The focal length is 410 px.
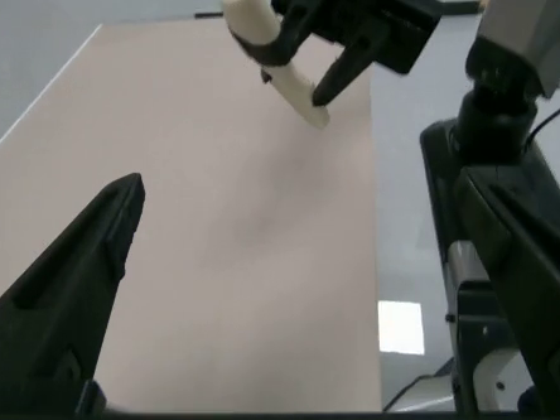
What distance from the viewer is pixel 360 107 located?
62.8 cm

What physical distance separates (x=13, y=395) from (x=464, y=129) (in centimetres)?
50.8

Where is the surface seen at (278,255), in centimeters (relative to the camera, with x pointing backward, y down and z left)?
(-45.6, 5.0, 0.4)

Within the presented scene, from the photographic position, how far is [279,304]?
41.6cm

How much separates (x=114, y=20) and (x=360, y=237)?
0.823 m

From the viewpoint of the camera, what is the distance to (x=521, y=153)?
0.482m

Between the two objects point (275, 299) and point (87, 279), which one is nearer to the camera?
point (87, 279)

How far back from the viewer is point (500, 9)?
1.255 ft

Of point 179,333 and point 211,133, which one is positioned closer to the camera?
point 179,333

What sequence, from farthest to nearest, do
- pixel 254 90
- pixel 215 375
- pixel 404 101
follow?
pixel 404 101, pixel 254 90, pixel 215 375

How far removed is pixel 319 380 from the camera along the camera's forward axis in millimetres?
364

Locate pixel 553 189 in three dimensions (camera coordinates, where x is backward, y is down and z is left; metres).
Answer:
(-0.456, -0.022, -0.301)

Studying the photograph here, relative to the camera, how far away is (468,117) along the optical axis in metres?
0.474

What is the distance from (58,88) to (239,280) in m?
0.539

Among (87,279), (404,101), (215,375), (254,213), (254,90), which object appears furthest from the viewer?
(404,101)

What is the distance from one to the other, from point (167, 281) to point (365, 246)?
0.220 meters

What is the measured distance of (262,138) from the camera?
1.950ft

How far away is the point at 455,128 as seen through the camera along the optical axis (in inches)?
19.93

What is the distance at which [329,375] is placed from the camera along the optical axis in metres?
0.367

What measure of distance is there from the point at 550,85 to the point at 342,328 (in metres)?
0.317

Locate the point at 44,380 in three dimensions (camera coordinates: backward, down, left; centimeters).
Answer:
(-6.7, 2.8, 3.9)

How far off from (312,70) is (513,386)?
21.59 inches

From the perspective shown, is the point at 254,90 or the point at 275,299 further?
the point at 254,90
